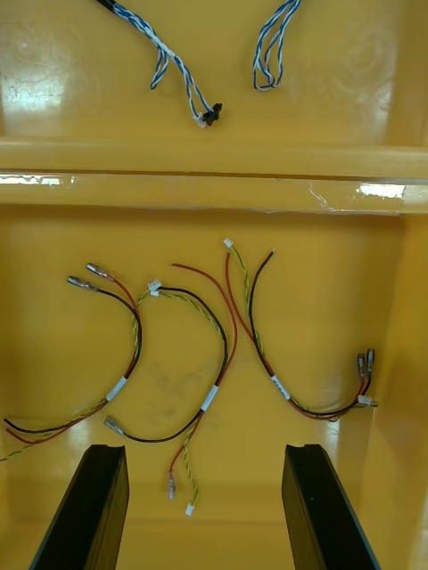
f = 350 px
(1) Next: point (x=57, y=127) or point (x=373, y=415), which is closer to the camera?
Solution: point (x=57, y=127)
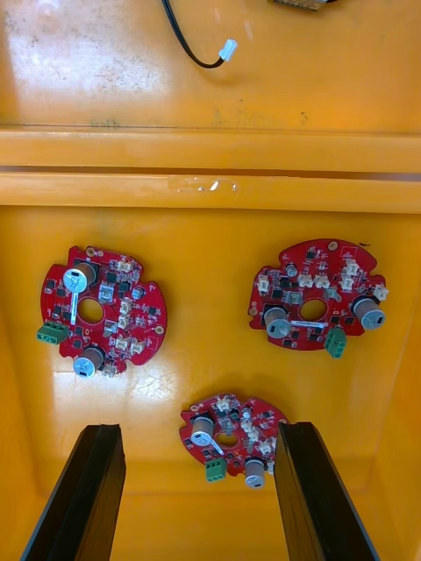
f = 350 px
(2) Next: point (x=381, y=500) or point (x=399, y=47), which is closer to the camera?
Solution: point (x=399, y=47)
